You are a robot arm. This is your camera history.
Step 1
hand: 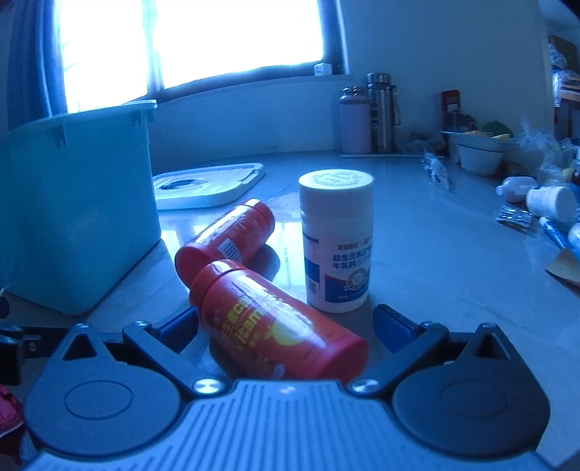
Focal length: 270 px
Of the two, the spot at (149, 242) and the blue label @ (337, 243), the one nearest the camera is the blue label @ (337, 243).
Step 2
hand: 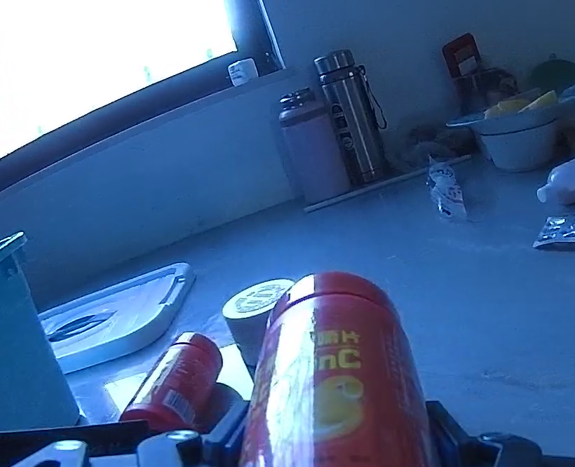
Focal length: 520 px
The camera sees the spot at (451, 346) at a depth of 34.9 centimeters.
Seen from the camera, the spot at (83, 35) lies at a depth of 106.9 centimeters.
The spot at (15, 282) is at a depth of 38.4 centimeters.
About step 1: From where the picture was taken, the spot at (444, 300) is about 18.7 centimeters away.
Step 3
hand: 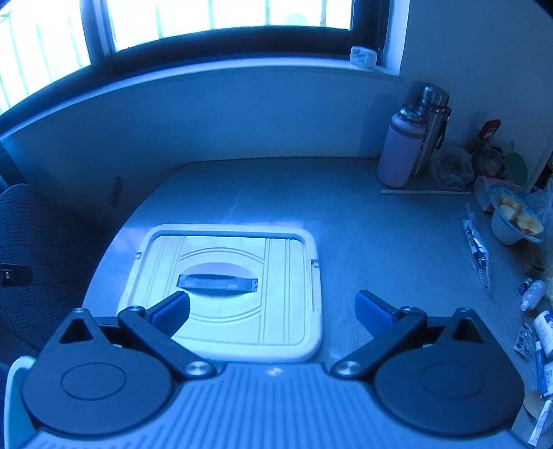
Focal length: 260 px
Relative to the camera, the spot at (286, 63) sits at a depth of 45.9 centimeters.
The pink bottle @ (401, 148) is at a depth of 48.6 centimeters.
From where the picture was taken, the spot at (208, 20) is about 49.6 centimeters away.
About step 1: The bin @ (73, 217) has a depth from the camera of 17.5 centimeters.
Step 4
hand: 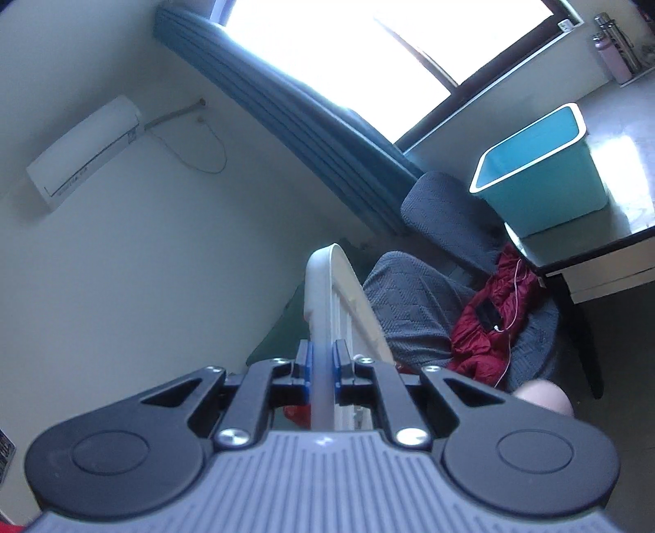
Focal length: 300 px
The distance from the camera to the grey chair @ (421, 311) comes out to 98.6 centimeters.
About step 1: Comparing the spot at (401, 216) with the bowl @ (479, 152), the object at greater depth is the bowl @ (479, 152).
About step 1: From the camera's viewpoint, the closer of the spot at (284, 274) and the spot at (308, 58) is the spot at (284, 274).
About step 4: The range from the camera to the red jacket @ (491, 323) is 89.8 centimeters.
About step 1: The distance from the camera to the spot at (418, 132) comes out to 68.5 centimeters.
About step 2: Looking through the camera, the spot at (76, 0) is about 104.6 centimeters away.
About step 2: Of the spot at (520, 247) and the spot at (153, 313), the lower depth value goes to the spot at (520, 247).
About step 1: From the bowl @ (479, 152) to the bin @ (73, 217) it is 67.6 centimeters.
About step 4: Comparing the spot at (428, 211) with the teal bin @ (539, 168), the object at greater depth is the spot at (428, 211).
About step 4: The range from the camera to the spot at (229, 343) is 152.4 centimeters.
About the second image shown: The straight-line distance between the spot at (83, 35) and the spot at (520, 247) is 103.6 centimeters.
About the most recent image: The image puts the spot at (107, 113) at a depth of 127.2 centimeters.
